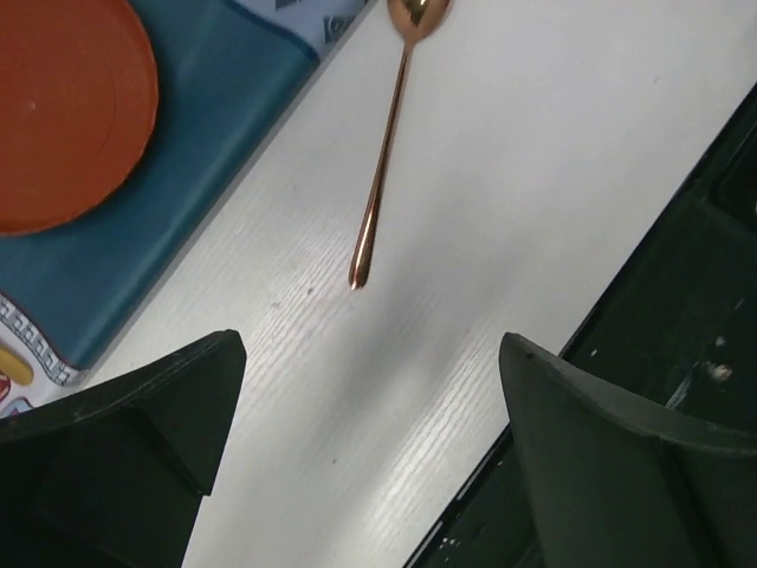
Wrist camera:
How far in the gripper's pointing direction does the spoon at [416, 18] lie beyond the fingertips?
21.4 cm

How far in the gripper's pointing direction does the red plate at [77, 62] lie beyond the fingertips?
20.2 cm

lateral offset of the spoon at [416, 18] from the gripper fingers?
right: 2.1 cm

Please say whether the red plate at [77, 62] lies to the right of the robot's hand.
no

